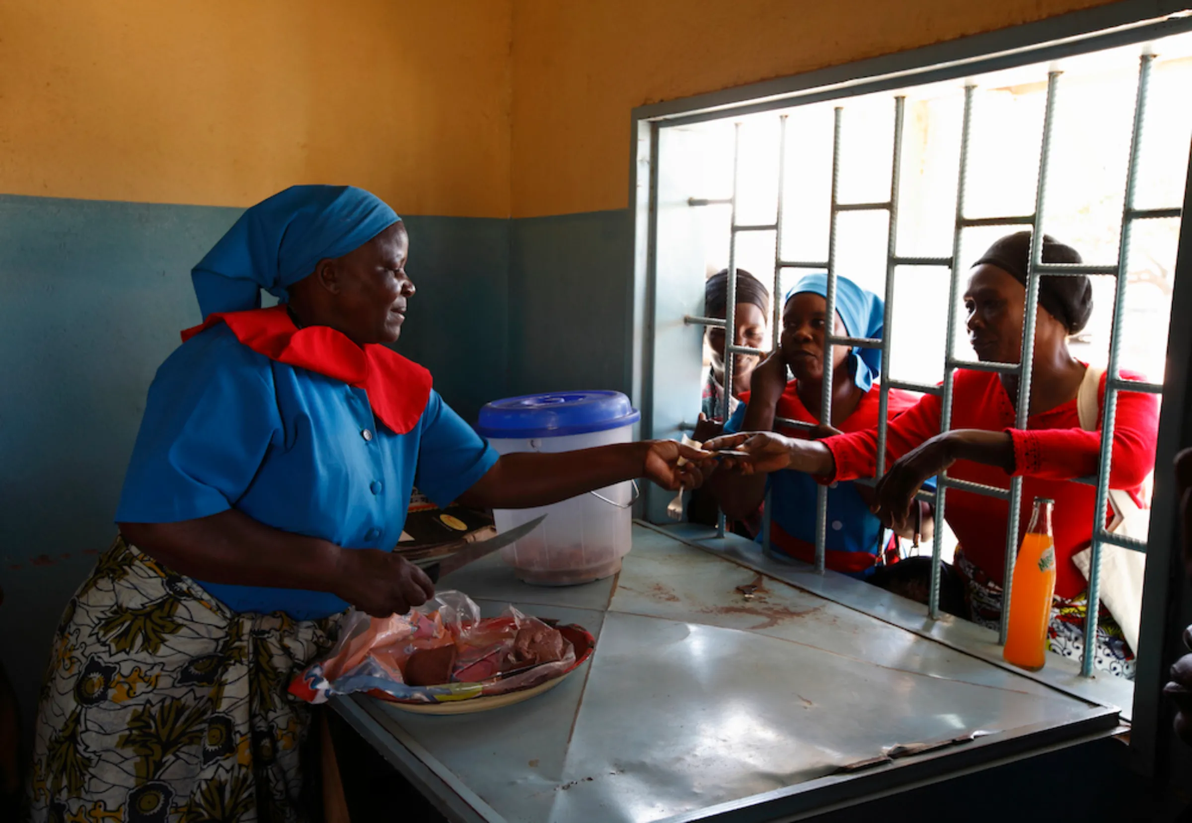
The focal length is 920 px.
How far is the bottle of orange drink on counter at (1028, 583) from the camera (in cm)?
179.3
